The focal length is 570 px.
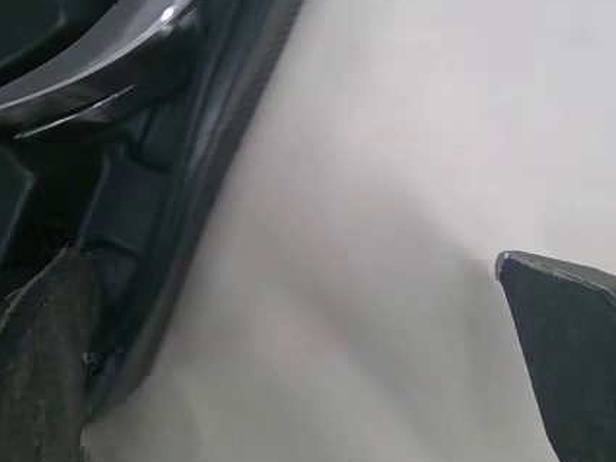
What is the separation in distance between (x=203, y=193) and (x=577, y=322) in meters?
0.066

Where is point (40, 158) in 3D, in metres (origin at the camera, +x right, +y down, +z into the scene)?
(-0.048, -0.013, 0.100)

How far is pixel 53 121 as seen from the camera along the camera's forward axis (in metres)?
0.101

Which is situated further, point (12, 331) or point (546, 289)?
point (546, 289)

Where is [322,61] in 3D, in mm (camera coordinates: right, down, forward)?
(3, -38, 130)

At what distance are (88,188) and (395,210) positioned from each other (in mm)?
62

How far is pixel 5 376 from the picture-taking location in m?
0.057

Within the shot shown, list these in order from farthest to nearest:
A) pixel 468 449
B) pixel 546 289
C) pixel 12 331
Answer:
pixel 468 449
pixel 546 289
pixel 12 331

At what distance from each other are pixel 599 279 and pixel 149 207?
0.237 ft

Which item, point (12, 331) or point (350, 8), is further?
point (350, 8)

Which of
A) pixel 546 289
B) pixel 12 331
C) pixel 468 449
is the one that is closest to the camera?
pixel 12 331

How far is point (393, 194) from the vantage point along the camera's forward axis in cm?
12.4

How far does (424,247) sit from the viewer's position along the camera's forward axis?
0.122m

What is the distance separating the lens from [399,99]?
127mm

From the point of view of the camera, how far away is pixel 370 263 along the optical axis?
0.122 meters

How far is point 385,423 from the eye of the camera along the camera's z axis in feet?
0.386

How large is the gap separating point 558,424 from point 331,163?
0.218ft

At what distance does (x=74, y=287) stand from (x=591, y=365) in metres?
0.071

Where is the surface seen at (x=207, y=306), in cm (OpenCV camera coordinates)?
(-2.2, 1.6, 12.4)

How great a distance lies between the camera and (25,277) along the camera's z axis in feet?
0.243

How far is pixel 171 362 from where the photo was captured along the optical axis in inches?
4.83

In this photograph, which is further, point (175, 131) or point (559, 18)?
point (559, 18)

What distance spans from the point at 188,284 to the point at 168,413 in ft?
0.092
